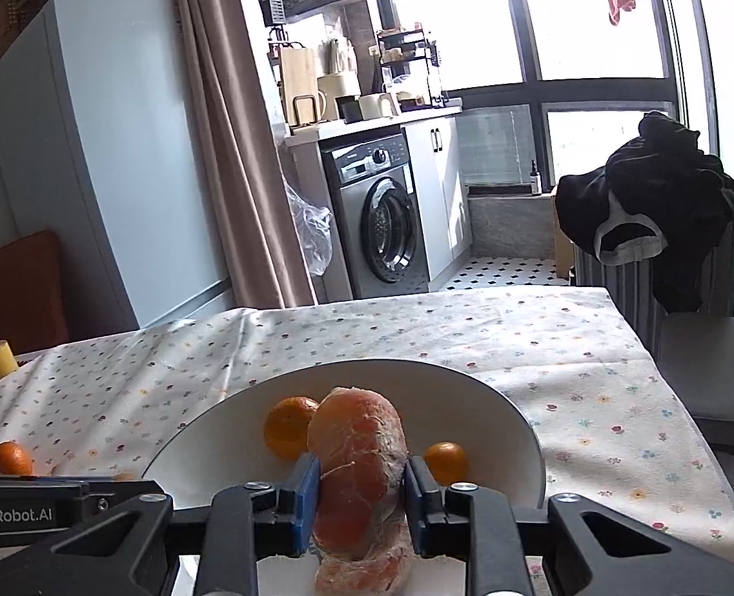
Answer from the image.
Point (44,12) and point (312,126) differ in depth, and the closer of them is point (44,12).
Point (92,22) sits 33.6 inches from the camera.
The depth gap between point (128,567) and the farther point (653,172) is 33.2 inches.
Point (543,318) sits 15.9 inches from the camera.
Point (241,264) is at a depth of 50.8 inches.
